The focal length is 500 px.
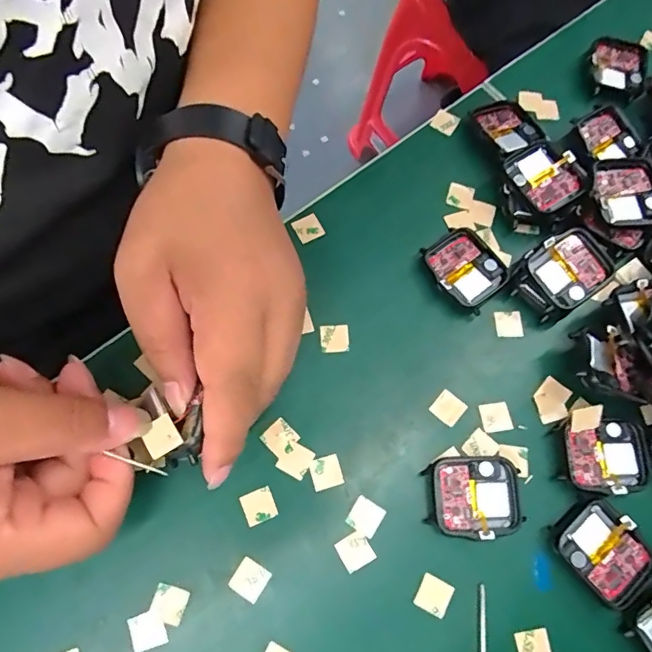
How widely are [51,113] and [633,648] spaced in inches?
14.36

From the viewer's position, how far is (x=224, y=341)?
194 millimetres

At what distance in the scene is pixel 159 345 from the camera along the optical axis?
0.709ft

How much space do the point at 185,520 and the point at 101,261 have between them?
0.167 metres

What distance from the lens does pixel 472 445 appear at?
25.6 centimetres

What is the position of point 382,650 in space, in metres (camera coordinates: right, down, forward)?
(0.026, 0.151, 0.224)

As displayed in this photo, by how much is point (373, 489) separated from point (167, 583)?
107 mm

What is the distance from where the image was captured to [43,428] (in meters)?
0.189

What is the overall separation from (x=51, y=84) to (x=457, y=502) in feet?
0.872

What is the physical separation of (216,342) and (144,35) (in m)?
0.158

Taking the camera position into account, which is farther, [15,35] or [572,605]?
[572,605]

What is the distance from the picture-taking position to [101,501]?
7.94 inches

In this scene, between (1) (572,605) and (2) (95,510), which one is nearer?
(2) (95,510)

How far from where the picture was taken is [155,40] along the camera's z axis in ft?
0.817

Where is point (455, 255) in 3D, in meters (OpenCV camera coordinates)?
(0.074, -0.040, 0.285)

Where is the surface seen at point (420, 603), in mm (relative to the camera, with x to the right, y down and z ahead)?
(45, 133, 231)

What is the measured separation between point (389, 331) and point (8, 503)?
19.1 cm

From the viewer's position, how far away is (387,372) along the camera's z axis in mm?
270

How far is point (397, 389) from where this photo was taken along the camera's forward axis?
26.6 cm

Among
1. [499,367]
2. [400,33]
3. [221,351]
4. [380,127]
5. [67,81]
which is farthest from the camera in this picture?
[380,127]

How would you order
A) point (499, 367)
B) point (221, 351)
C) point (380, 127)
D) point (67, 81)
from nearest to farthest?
point (221, 351)
point (67, 81)
point (499, 367)
point (380, 127)

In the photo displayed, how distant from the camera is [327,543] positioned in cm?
23.9
